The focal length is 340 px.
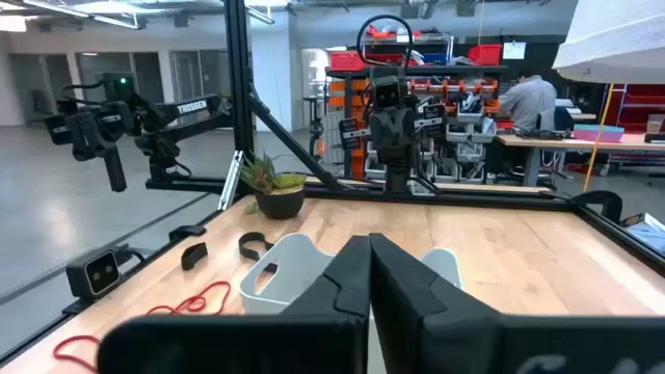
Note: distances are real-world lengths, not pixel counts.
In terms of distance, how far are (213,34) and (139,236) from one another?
133.23 inches

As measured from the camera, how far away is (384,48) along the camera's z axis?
11.175 ft

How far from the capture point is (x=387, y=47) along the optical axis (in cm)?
339.3

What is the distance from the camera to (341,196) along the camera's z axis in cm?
77.6

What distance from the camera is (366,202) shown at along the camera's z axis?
756mm

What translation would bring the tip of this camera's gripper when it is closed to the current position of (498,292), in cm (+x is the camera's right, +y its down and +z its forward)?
(19.8, 11.3, 31.5)

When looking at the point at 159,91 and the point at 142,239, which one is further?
the point at 159,91

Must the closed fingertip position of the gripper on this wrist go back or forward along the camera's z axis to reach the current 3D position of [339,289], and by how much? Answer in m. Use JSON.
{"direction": "back", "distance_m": 0.041}

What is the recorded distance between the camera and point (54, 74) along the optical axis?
4.715 meters

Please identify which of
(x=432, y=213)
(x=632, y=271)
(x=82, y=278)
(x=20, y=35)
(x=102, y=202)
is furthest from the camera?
(x=20, y=35)

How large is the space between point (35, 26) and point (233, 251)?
603.8 cm

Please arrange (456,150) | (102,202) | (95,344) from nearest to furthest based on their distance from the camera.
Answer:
(95,344), (456,150), (102,202)

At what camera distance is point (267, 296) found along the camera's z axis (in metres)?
0.354

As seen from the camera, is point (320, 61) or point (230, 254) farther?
point (320, 61)

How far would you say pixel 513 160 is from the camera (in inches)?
94.17

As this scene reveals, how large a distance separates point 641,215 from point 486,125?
108.7cm

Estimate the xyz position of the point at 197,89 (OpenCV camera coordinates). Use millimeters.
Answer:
(-1980, -1443, 4892)

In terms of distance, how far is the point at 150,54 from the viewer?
474.8cm

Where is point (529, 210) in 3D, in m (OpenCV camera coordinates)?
(0.412, 0.045, 0.704)

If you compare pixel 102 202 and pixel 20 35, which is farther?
pixel 20 35

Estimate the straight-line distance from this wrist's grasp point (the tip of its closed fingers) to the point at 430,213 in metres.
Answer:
0.613

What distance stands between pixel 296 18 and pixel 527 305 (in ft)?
16.442

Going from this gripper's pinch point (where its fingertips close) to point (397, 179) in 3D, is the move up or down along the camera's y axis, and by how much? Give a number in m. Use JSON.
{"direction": "up", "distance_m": 0.040}

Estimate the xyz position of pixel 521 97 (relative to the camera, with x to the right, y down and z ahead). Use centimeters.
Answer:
(155.3, -76.0, 277.3)

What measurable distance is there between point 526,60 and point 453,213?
3.714 m

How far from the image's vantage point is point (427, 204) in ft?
2.441

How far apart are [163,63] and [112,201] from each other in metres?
2.533
